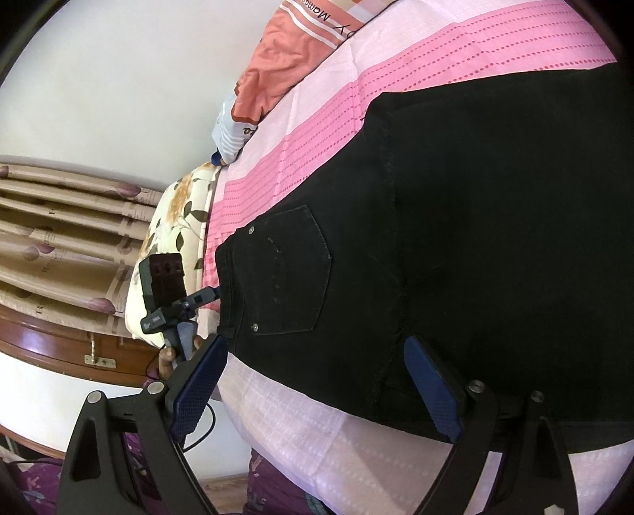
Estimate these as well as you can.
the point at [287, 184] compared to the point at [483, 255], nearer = The point at [483, 255].
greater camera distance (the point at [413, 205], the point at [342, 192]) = The point at [342, 192].
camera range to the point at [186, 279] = 564 millimeters.
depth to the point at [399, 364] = 122 millimeters.
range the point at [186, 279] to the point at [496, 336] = 632 millimeters.
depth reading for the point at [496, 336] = 86 millimeters.
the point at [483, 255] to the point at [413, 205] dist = 50 millimeters.
